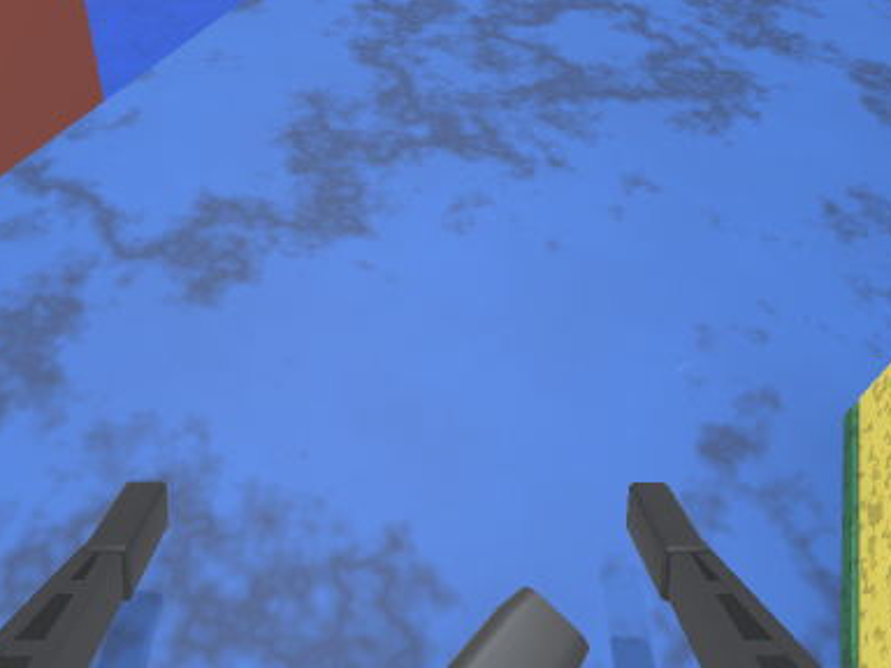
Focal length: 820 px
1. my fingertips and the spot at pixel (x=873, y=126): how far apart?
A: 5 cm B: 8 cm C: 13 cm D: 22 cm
D
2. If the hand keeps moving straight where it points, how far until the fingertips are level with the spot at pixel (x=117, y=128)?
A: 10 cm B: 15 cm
A
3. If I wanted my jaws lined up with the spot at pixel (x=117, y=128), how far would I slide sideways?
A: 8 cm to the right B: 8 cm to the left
B
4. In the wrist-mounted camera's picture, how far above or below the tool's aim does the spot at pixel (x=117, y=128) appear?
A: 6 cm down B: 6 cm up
B
